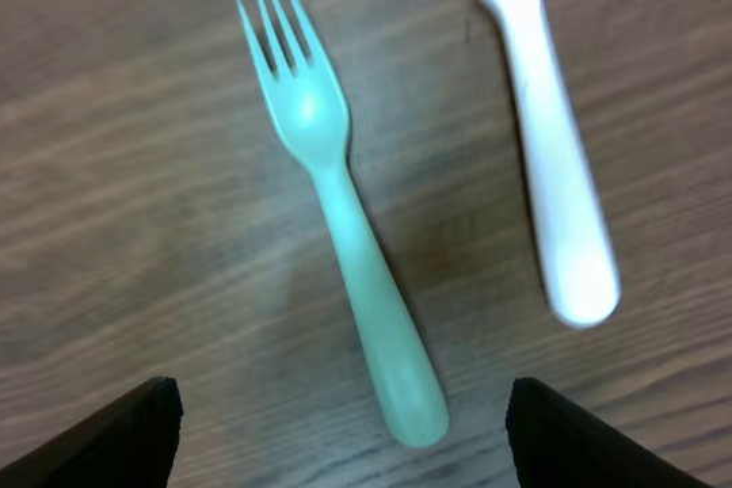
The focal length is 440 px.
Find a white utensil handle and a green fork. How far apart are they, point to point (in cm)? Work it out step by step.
White utensil handle: pixel (563, 204), depth: about 14.1 cm
Green fork: pixel (349, 232), depth: about 14.9 cm
Gap in the image plane: about 6.9 cm
Depth gap = 14.9 - 14.1 = 0.8 cm
Straight-line distance = sqrt(gap in the image plane^2 + depth gap^2) = sqrt(6.9^2 + 0.8^2) = 6.9 cm
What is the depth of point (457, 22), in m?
0.143
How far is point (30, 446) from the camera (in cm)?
17.8
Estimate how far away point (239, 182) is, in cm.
15.6
